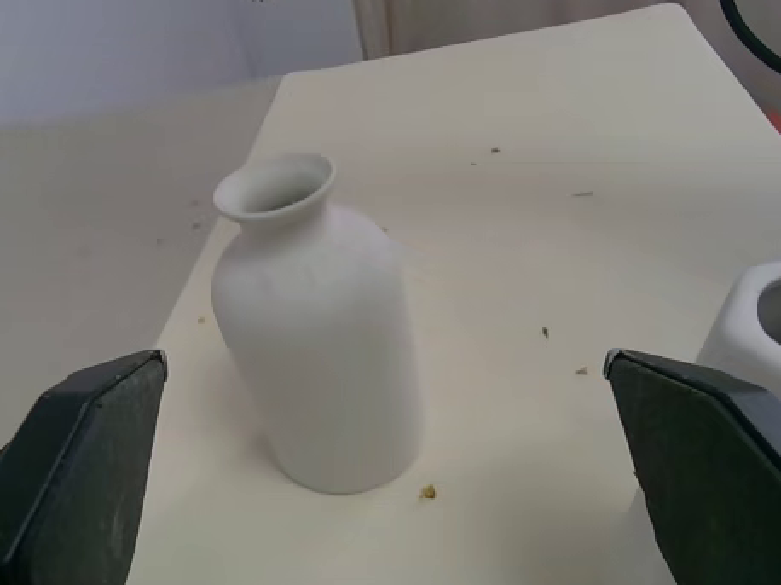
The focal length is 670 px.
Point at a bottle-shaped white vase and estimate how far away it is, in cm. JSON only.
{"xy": [316, 338], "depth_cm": 24.7}
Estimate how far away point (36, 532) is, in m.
0.061
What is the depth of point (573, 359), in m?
0.334
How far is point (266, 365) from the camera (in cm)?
26.1
